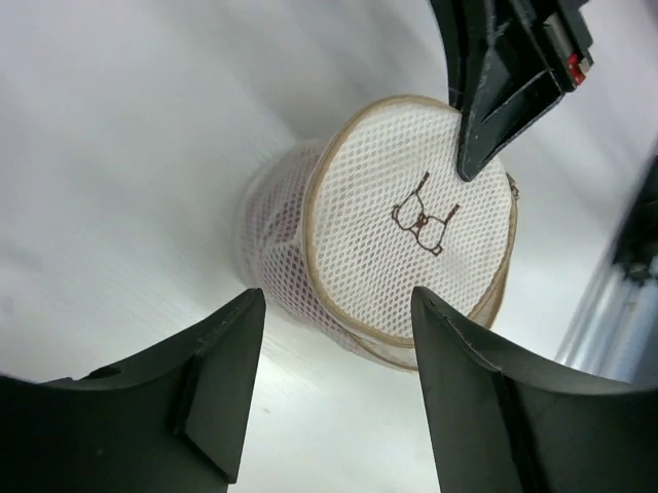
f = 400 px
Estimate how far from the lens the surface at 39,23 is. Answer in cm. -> Around 26.4 cm.
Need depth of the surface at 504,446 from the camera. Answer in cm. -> The surface at 504,446 sits about 6.6 cm away.
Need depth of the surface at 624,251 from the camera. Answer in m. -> Around 0.522 m.
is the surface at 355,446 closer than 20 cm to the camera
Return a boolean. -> false
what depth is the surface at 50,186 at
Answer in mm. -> 262 mm from the camera.
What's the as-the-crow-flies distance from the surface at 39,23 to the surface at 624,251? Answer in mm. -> Best guess: 651 mm.
